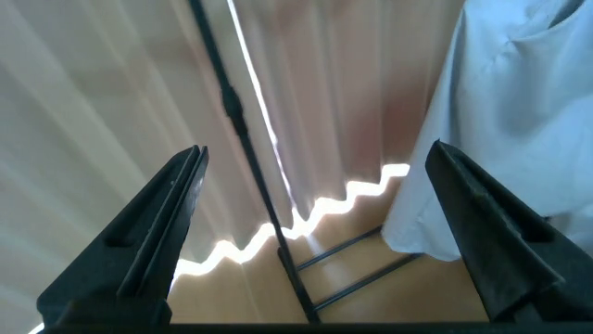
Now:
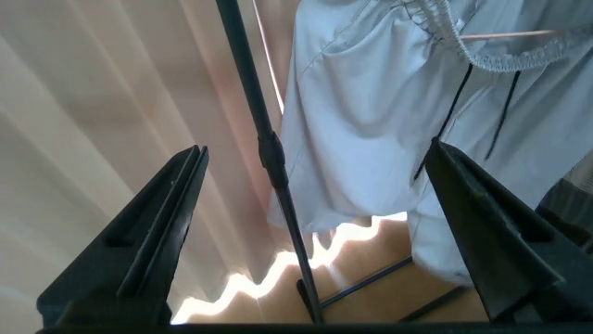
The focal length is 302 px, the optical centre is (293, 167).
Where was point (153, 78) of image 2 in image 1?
[143, 54]
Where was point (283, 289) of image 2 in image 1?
[266, 255]
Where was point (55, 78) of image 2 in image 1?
[62, 51]
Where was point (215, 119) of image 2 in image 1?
[198, 91]
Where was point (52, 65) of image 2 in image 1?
[59, 40]
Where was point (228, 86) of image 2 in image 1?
[208, 63]
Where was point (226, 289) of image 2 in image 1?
[213, 252]
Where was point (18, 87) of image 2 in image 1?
[31, 58]
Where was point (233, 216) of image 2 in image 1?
[217, 183]
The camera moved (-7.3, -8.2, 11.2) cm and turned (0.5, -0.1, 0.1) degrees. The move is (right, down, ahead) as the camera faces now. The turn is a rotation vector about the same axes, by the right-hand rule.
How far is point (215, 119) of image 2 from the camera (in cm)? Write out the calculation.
Same point in image 1: (198, 91)
Lens distortion: small
With the camera's turn undone = (198, 91) rotated by (-0.5, 0.1, -0.1) degrees = (199, 94)
Parallax in y = 94 − 119 = -25 px
Pixels from centre = 94 − 167 = -73 px
Depth = (focal length × move down − pixels from centre × move ahead) ÷ parallax = (302 × (-8.2) − (-73) × 11.2) ÷ (-25) = (-2476.4 − (-817.6)) ÷ (-25) = -1658.8 ÷ (-25) = 66.4 cm
